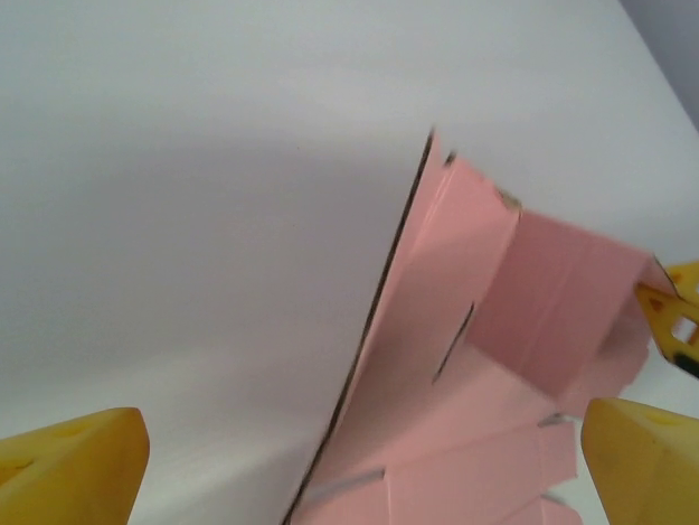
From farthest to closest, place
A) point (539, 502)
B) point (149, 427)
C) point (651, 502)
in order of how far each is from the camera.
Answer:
point (539, 502) > point (149, 427) > point (651, 502)

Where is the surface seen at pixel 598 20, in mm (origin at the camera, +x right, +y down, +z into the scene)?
(341, -330, 597)

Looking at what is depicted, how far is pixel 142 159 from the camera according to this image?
0.777 ft

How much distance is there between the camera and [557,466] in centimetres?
28.5

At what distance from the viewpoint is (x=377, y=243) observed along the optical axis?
290mm

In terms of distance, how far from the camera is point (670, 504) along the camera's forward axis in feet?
0.23

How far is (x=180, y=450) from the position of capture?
19.7 cm

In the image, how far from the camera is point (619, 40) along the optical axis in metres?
0.60

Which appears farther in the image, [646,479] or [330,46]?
[330,46]

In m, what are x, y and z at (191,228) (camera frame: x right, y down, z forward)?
(-0.085, -0.018, 0.236)

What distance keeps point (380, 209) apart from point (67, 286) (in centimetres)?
18.8

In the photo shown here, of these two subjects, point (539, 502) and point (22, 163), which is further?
point (539, 502)

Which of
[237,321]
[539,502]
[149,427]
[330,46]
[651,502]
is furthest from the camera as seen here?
[330,46]

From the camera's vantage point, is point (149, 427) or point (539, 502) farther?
point (539, 502)

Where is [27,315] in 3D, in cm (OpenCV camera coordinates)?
(-14.0, 2.3, 18.9)

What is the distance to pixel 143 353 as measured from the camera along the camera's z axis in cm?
20.4

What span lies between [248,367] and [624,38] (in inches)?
27.36

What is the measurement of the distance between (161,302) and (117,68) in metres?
0.14

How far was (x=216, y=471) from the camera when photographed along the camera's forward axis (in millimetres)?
200

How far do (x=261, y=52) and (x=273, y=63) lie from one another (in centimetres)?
1.1

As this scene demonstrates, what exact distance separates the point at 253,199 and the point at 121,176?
0.07 m

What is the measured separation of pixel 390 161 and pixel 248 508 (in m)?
0.24

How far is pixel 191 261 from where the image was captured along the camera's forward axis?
0.754 ft
